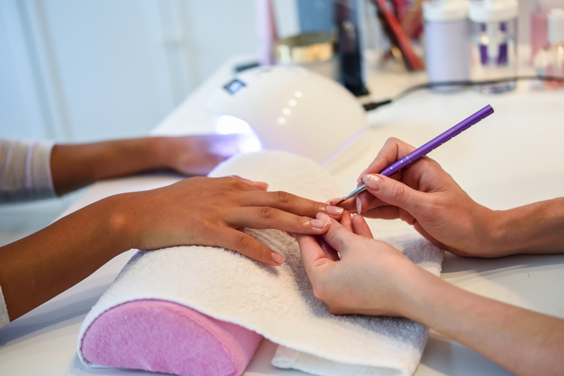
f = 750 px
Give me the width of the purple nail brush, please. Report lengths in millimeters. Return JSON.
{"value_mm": 7}
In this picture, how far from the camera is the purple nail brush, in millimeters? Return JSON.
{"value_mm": 584}
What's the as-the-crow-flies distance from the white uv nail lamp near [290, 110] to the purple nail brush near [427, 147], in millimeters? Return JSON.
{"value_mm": 233}
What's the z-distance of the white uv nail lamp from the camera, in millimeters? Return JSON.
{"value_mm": 786}
